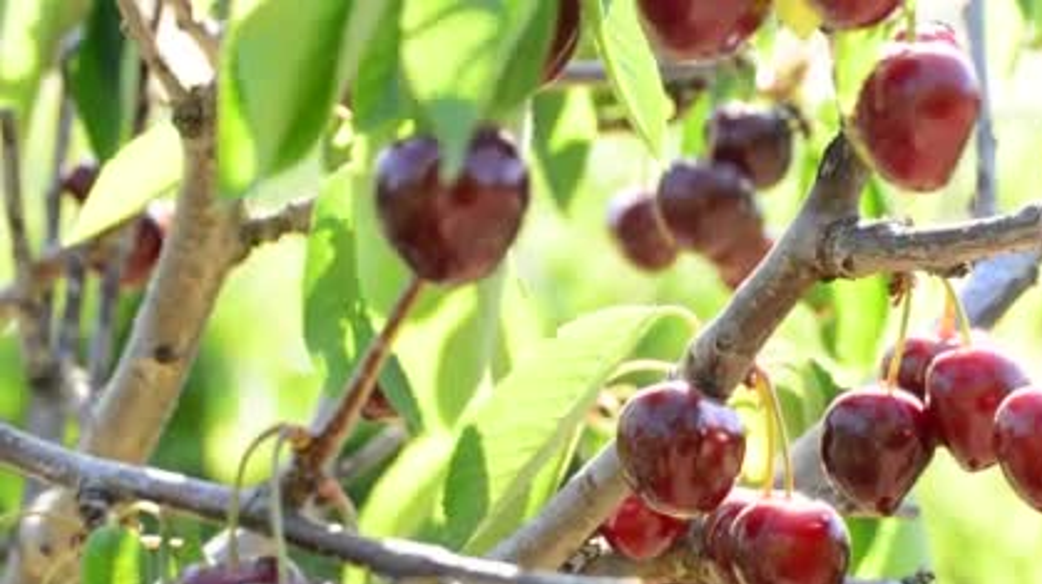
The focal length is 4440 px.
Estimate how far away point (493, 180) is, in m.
0.633
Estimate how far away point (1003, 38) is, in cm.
97.9
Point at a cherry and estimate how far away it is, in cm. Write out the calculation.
Location: (918, 110)
Edges: (901, 185), (936, 33)
Span in the image = √((936 - 901)² + (185 - 33)²) = 156 px
Real span ≈ 2.5 cm
Depth = focal length × real span / span in the image = 4440 × 2.5 / 156 = 71.2 cm
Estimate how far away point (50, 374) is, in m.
0.964
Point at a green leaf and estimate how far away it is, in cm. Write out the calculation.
Location: (533, 421)
Edges: (446, 538), (627, 306)
Span in the image = √((627 - 446)² + (538 - 306)²) = 294 px
Real span ≈ 5.0 cm
Depth = focal length × real span / span in the image = 4440 × 5.0 / 294 = 75.5 cm
